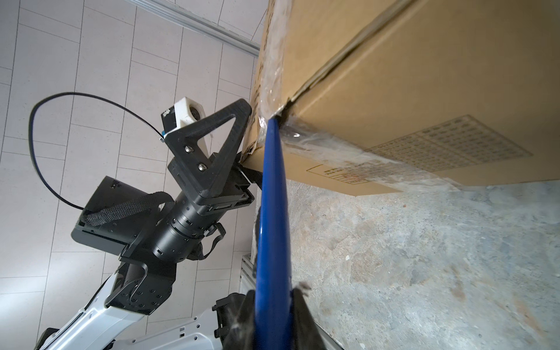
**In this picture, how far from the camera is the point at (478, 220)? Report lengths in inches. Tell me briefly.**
The range from the camera to the point at (478, 220) is 7.3 inches.

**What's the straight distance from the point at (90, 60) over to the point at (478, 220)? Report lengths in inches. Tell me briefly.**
The point at (478, 220) lies at a distance from the point at (90, 60) of about 35.2 inches.

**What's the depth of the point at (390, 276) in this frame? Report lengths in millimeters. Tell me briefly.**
The range from the camera to the point at (390, 276) is 252 millimeters.

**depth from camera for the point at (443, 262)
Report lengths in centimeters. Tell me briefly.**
The range from the camera to the point at (443, 262) is 20.6 centimeters.

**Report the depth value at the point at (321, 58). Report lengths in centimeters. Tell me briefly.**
Along the camera's viewing axis, the point at (321, 58) is 7.5 centimeters out.

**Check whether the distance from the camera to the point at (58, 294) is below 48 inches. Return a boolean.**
true

